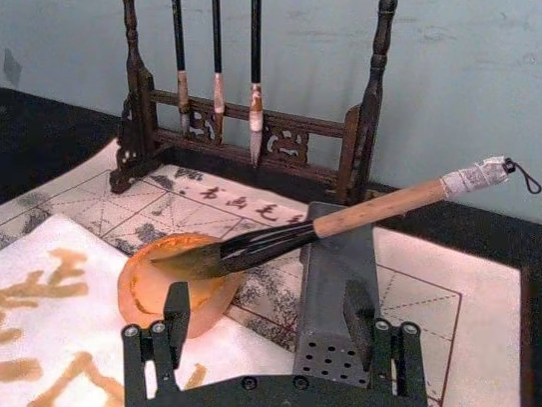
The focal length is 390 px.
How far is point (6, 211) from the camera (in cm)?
41.8
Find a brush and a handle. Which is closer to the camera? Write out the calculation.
Brush: pixel (250, 249), depth ≈ 26.7 cm
Handle: pixel (485, 174), depth ≈ 20.9 cm
Comparison: 20.9 < 26.7
Closer to the camera: handle
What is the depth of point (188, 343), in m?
0.269
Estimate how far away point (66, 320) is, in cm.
28.9
